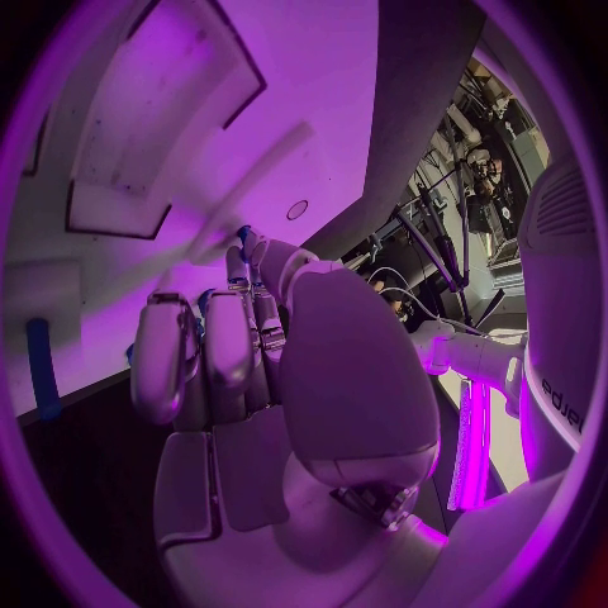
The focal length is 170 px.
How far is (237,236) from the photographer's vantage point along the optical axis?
123 millimetres

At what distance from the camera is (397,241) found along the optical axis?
4.241 feet

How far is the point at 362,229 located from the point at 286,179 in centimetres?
37.5

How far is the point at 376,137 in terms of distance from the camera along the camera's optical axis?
11.8cm

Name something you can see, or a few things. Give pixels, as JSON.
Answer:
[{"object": "blue strip", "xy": [41, 367]}]

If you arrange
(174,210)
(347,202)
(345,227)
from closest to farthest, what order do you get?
(174,210) < (347,202) < (345,227)

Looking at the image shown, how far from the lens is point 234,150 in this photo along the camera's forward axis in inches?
2.67

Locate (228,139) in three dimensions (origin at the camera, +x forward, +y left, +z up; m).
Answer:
(0.061, 0.033, 0.061)

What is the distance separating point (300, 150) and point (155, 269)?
117mm

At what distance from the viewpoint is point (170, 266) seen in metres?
0.105

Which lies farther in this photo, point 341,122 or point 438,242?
point 438,242

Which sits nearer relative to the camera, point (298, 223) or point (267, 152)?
point (267, 152)

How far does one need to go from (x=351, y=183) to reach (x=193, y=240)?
0.163 m

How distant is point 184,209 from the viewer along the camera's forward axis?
3.04 inches

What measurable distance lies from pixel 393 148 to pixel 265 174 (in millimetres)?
162

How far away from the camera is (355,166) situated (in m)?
0.141

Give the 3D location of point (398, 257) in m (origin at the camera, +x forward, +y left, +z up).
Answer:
(1.297, -0.857, 0.312)

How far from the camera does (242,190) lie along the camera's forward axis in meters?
0.090
